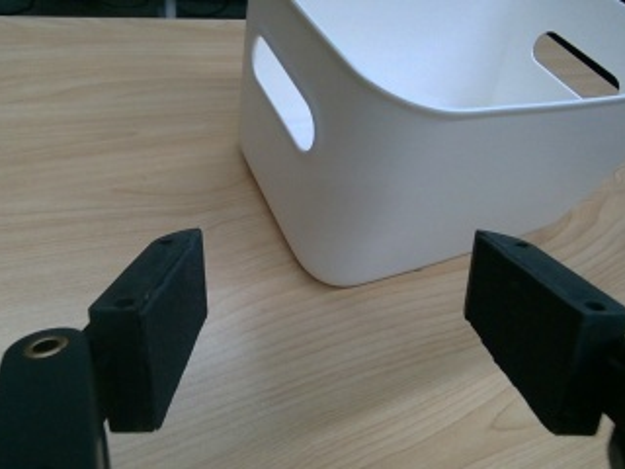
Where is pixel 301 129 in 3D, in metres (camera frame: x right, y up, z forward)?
(-0.009, 0.088, 0.356)

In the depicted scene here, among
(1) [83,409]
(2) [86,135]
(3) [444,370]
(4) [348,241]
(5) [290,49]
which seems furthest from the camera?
(2) [86,135]

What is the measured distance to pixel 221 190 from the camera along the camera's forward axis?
0.308 meters

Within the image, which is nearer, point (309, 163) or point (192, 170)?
point (309, 163)

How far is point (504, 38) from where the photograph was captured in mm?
375

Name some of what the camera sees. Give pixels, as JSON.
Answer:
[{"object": "handle cut-out", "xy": [284, 94]}]

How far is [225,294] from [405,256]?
0.113 metres

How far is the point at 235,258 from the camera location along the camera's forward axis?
0.274 m

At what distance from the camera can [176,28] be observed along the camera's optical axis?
1.408ft

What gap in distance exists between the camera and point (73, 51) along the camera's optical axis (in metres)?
0.368

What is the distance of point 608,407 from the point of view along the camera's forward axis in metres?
0.071

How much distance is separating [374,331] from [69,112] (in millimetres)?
281

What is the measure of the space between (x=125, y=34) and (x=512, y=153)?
37.3cm

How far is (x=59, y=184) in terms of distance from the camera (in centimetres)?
27.8

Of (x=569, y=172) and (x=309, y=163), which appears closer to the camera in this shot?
(x=309, y=163)

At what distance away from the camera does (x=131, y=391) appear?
0.069 m

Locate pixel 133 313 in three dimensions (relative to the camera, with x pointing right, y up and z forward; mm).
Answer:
(-28, -12, 65)

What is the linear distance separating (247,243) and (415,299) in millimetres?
120
